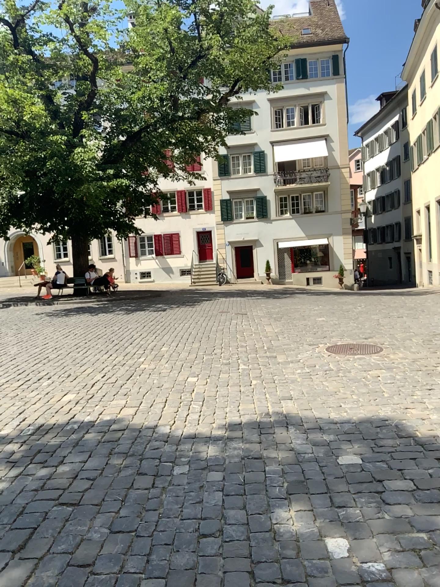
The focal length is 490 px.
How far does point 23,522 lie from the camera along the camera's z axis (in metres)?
2.85

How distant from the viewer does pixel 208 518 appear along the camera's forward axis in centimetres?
279

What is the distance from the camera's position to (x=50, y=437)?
420cm

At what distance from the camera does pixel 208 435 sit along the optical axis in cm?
403

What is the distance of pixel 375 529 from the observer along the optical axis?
262 centimetres

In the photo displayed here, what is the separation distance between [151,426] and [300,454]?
1399 millimetres

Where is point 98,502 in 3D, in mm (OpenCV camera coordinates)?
(-758, 1303, 3041)

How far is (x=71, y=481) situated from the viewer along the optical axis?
335 cm

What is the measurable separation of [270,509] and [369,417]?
167cm

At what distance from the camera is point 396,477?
3150mm

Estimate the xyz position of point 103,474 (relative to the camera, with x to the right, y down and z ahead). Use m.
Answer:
(-0.82, 1.27, 3.42)

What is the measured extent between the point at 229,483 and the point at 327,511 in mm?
671

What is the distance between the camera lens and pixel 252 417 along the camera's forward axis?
4395 mm

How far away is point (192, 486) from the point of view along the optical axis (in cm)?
318

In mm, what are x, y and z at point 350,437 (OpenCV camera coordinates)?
(1010, 1137, 3820)
